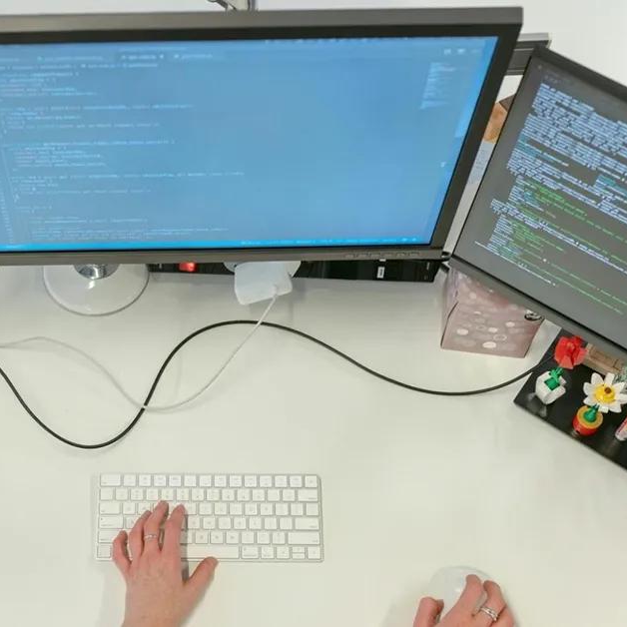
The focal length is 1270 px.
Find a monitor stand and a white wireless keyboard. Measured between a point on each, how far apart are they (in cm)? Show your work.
Monitor stand: pixel (96, 287), depth: about 164.8 cm
White wireless keyboard: pixel (219, 514), depth: about 148.6 cm
Gap across the image: about 31.3 cm
Depth gap = 164.8 - 148.6 = 16.2 cm
Straight-line distance = sqrt(gap across the image^2 + depth gap^2) = sqrt(31.3^2 + 16.2^2) = 35.2 cm
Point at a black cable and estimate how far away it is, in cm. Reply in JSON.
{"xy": [174, 353], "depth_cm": 160.0}
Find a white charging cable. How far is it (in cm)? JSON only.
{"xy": [106, 369], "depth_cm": 158.8}
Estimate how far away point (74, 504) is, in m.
1.493
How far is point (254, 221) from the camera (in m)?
1.463
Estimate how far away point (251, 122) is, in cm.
133.6
